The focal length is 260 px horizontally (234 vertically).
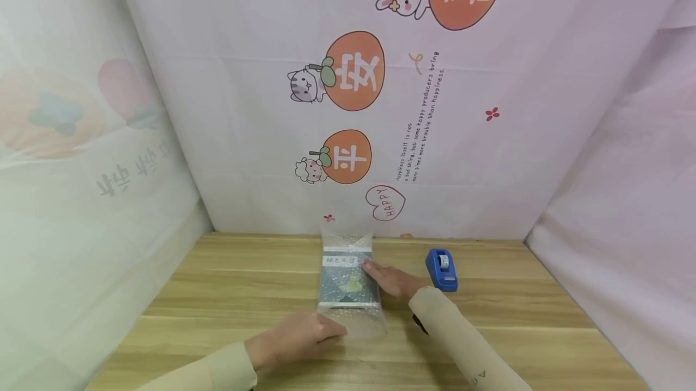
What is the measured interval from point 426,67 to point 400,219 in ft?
1.464

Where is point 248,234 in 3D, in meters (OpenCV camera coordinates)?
(-0.299, 0.140, 0.828)

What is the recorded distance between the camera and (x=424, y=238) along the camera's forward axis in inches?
32.51

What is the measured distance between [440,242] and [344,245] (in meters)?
0.316

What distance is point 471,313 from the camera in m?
0.592

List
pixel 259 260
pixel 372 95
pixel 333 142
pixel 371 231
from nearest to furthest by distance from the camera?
pixel 372 95 → pixel 333 142 → pixel 259 260 → pixel 371 231

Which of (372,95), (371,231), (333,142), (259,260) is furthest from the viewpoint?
(371,231)

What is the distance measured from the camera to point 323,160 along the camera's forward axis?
0.652 metres

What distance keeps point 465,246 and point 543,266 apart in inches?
7.81

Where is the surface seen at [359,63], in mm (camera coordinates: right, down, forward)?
(36, -293, 518)

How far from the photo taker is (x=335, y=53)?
20.09 inches

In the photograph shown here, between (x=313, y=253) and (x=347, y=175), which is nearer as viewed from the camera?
(x=347, y=175)

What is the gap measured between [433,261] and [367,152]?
0.362 m

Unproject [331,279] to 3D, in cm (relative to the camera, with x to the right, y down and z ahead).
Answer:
(-2.4, 23.7, 65.0)

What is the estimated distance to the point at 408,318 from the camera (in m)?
0.572

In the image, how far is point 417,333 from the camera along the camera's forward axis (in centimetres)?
53.9

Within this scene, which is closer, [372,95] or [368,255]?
[372,95]

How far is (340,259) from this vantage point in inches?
28.13

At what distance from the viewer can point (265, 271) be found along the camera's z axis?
0.670 m

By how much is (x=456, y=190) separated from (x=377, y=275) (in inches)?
13.40

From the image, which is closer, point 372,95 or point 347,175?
point 372,95

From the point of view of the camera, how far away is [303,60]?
51.5 cm

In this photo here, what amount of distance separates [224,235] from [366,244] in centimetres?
44.8
